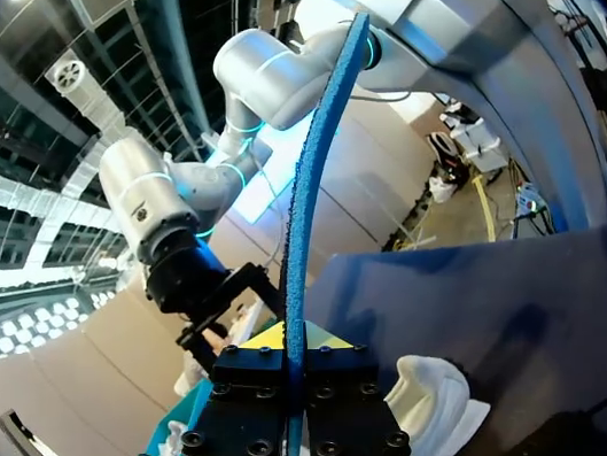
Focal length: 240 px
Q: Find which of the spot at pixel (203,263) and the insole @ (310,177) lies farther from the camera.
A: The spot at pixel (203,263), I'd say.
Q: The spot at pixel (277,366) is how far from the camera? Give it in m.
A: 0.070m or so.
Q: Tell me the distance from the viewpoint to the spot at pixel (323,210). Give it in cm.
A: It's about 220.7cm away.
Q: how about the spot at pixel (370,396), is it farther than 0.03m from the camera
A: yes
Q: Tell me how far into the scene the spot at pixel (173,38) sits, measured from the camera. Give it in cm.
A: About 250.5cm.
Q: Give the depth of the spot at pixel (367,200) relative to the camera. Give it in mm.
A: I'd estimate 2328mm.
